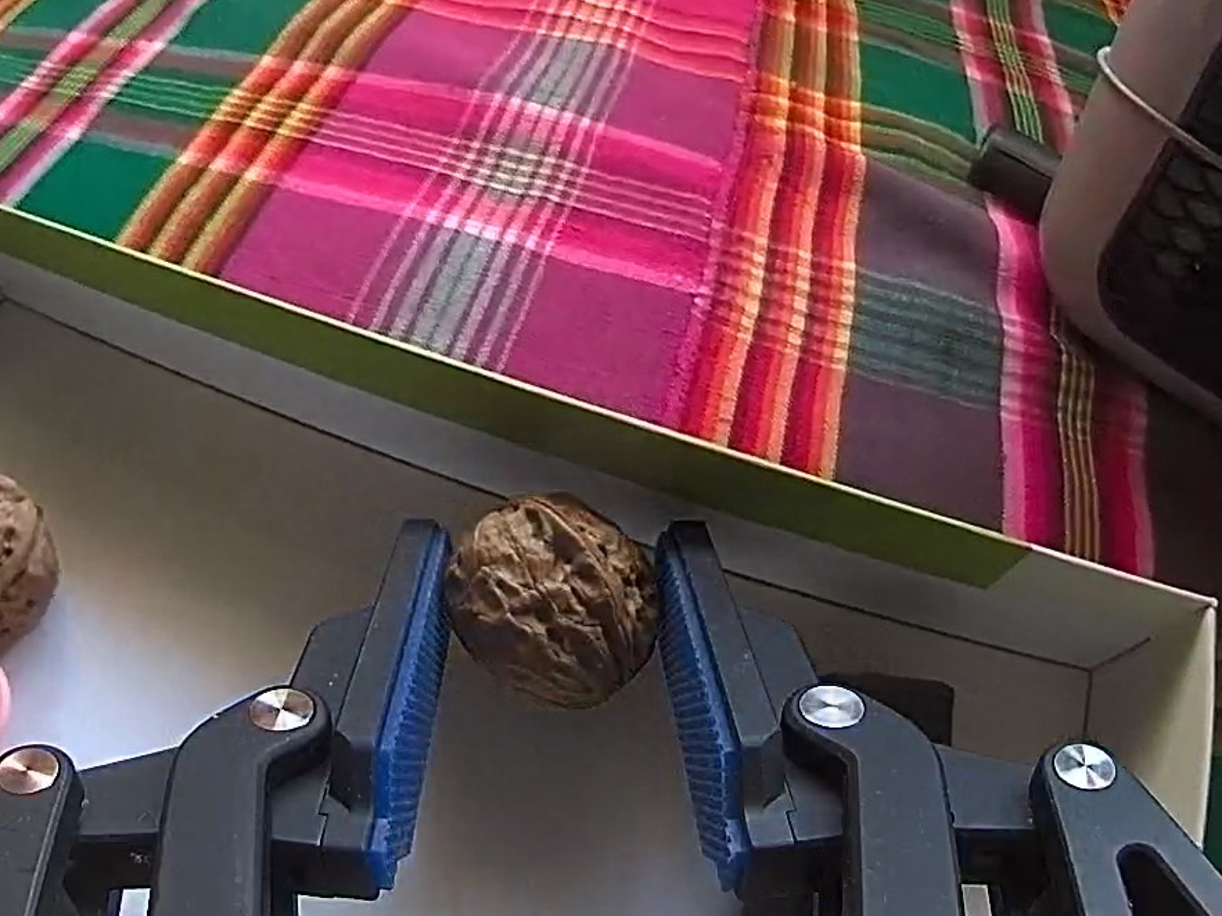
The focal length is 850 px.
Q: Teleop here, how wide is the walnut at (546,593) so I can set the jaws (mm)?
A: Looks like 29 millimeters.
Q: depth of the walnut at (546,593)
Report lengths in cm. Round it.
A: I'd say 10 centimeters.
